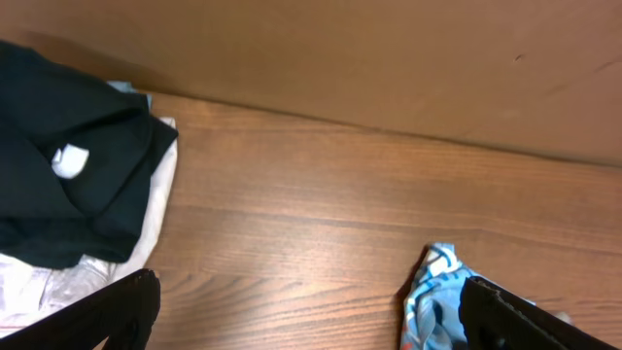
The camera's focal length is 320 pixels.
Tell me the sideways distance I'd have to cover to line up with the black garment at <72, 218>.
Left: 22.2 centimeters.
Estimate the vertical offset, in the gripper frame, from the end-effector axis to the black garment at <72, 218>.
Down: 9.1 centimeters.
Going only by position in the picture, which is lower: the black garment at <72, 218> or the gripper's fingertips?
The gripper's fingertips.
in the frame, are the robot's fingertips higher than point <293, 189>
No.
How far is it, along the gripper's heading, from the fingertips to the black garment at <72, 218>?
About 17.2 centimeters.
